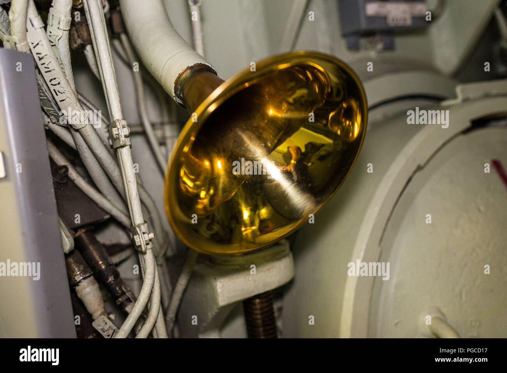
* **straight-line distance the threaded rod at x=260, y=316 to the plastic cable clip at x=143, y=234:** 132 millimetres
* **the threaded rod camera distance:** 442 millimetres
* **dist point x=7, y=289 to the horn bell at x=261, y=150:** 193 millimetres
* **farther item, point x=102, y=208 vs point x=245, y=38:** Point x=245, y=38
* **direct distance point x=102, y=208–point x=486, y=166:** 332 millimetres
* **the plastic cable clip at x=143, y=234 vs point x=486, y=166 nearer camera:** The plastic cable clip at x=143, y=234
